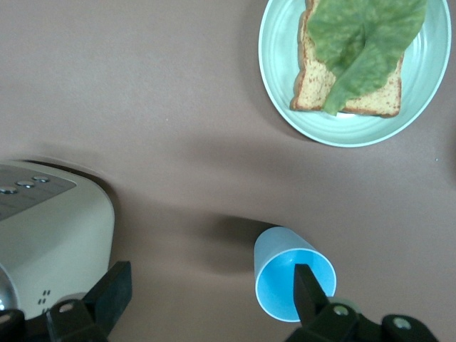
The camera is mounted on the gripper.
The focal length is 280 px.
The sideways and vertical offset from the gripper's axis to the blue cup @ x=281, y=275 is 71 millimeters right and 74 millimeters down.
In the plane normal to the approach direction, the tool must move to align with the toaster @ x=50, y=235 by 115 millimeters left and 17 millimeters up.
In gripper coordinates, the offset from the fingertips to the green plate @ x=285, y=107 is 69 millimeters right, 122 millimeters up and 141 millimeters forward.
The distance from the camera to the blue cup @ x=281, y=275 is 331 millimeters.
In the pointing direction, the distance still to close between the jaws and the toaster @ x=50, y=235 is 29 millimeters.
